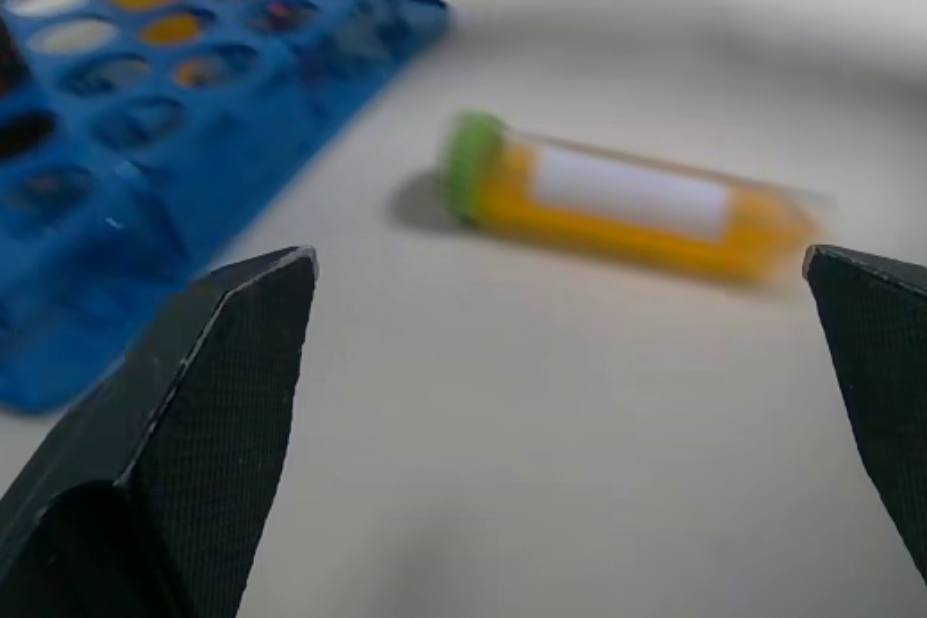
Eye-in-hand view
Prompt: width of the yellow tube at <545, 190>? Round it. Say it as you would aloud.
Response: three centimetres

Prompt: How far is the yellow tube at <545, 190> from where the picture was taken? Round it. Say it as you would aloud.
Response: twenty-one centimetres

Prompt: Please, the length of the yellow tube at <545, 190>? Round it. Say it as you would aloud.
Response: eleven centimetres

